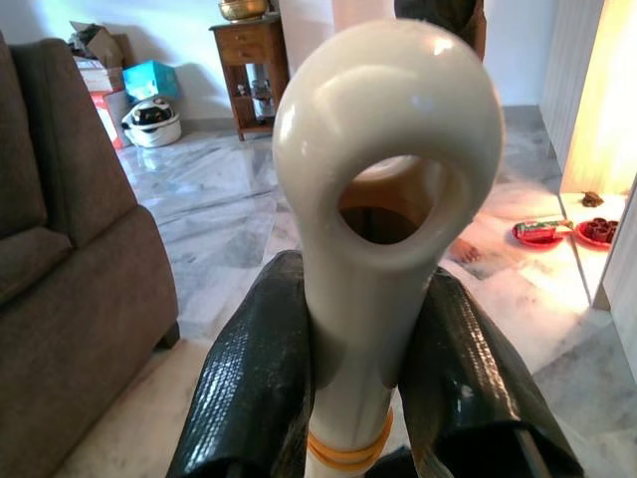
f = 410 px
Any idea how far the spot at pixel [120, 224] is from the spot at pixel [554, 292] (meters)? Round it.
distance from the spot at pixel [120, 224] to the spot at pixel [554, 292] is roughly 1.21m
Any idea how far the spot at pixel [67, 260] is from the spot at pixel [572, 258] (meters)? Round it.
distance from the spot at pixel [67, 260] to the spot at pixel [572, 258] is roughly 1.44m
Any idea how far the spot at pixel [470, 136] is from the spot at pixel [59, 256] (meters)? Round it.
distance from the spot at pixel [470, 136] to the spot at pixel [59, 256] is roughly 0.94m
